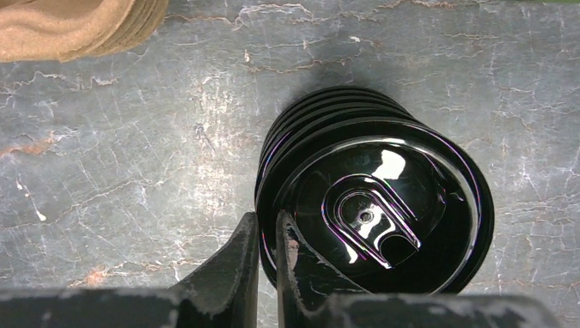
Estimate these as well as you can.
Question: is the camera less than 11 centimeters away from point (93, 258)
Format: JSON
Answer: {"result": false}

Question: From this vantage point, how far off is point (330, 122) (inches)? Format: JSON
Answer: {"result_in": 6.0}

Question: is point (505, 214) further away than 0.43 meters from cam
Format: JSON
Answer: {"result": false}

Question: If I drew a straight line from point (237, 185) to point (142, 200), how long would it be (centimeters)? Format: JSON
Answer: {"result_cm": 6.5}

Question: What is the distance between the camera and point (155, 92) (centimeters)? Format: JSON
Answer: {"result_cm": 21.5}

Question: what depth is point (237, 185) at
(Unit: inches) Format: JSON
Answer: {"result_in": 9.2}

